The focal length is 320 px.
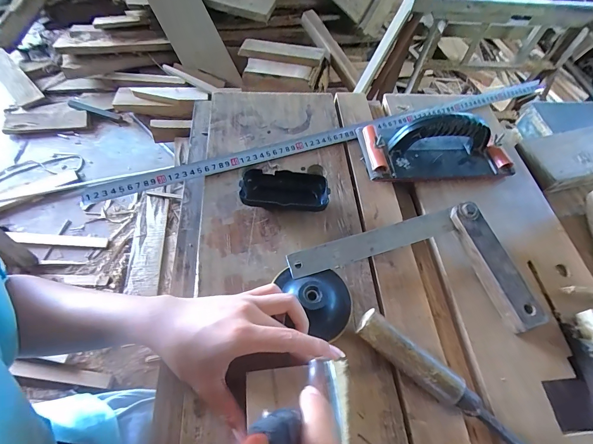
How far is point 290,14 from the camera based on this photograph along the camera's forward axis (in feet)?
6.760

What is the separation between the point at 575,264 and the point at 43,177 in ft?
6.745

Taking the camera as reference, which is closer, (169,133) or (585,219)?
(585,219)

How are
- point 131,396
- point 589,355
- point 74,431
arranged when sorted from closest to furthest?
point 589,355
point 74,431
point 131,396

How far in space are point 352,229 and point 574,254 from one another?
0.292 m

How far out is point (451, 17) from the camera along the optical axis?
1072 millimetres

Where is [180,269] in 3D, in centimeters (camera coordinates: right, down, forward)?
(-13.7, 5.6, 37.4)

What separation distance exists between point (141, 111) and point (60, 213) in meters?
0.744

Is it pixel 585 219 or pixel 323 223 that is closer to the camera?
pixel 323 223

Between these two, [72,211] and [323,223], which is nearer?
[323,223]

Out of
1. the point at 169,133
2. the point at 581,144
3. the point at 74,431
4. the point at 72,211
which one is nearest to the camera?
the point at 74,431

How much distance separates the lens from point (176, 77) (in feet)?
6.141

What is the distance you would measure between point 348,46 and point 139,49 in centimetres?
139.4

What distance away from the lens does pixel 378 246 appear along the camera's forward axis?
1.213ft

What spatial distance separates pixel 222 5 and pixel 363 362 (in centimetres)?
239.7

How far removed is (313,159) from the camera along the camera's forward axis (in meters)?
0.466

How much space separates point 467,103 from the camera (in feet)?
1.863

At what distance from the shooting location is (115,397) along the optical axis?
445mm

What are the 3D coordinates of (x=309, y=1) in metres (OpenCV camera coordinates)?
(0.080, -1.366, 1.953)

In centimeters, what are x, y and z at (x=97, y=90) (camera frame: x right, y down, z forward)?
(-128.3, -85.1, 204.1)

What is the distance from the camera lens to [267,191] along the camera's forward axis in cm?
42.2

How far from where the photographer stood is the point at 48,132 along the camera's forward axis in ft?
5.980

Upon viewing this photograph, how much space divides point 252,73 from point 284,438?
1.853 m
